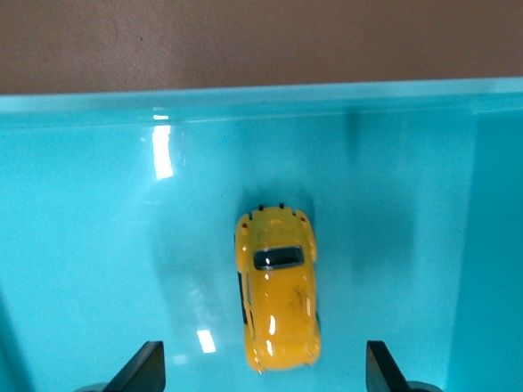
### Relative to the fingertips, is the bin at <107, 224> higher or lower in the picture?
higher

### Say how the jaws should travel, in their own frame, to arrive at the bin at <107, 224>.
left 8.8cm, up 5.7cm, forward 2.8cm

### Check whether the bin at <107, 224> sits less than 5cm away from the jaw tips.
no

